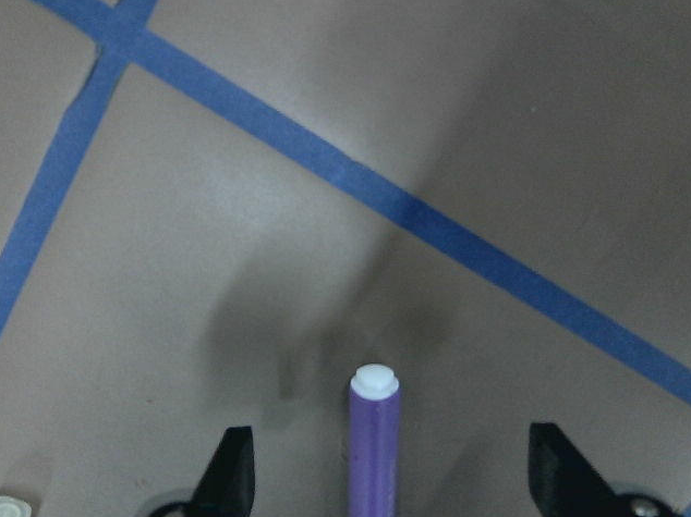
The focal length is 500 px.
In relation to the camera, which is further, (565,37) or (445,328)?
(445,328)

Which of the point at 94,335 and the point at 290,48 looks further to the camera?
the point at 94,335

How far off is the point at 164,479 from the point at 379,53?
163mm

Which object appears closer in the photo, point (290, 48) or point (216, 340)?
point (290, 48)

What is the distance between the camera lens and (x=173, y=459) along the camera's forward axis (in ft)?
0.592

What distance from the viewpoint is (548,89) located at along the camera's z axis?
0.486 ft

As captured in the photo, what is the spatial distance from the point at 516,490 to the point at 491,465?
0.046 ft

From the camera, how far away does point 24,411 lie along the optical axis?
17.4cm

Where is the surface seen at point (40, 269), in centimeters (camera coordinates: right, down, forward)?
(-9.8, 0.4, 16.3)

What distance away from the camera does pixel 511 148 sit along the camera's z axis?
15.2 centimetres

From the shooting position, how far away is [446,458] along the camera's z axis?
0.586ft

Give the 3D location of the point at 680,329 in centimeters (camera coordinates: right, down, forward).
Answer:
(11.2, 2.4, 16.6)

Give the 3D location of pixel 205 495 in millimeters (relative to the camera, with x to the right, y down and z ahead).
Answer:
(-31, 53, 113)

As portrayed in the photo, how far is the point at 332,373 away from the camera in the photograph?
17.1cm

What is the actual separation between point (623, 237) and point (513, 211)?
1.45 inches

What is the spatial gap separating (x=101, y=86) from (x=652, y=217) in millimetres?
173

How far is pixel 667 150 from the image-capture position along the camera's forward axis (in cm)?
15.2

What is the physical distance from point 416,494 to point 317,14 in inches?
6.44

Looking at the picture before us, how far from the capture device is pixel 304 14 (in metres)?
0.142

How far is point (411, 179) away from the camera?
15.5cm

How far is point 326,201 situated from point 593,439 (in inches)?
4.93
